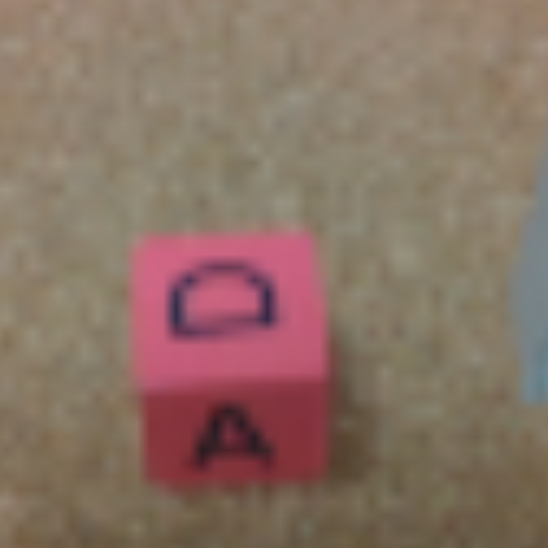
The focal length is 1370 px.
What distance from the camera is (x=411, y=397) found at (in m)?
0.28

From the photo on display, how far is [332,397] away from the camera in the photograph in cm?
27.9

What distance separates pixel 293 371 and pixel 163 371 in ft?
0.07

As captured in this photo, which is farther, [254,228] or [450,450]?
[254,228]

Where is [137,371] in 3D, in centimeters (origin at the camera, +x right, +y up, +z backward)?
(-2.4, -1.7, -24.0)

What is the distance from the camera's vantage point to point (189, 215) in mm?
309

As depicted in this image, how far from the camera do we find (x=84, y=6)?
0.35 m

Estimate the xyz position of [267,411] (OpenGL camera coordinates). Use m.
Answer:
(-0.001, -0.025, -0.247)

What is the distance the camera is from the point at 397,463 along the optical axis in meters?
0.27

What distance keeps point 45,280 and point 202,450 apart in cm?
6.3

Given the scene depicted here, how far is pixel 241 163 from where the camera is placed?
1.044 feet

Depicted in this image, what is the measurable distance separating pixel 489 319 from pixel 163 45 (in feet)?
0.36

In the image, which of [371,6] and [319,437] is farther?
[371,6]

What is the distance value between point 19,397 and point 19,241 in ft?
0.14

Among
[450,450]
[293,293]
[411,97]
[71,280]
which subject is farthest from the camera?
[411,97]

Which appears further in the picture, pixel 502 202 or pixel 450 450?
pixel 502 202

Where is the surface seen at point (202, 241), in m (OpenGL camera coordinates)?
(-0.014, 0.006, -0.259)

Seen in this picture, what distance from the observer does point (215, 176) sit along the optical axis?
0.32m

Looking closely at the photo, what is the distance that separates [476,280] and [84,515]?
3.89 inches

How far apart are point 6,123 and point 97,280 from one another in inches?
2.09

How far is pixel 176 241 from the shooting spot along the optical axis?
0.26 m

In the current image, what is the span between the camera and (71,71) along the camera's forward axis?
33.6cm

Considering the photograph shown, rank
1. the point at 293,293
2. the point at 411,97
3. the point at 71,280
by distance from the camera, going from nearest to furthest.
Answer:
the point at 293,293 → the point at 71,280 → the point at 411,97
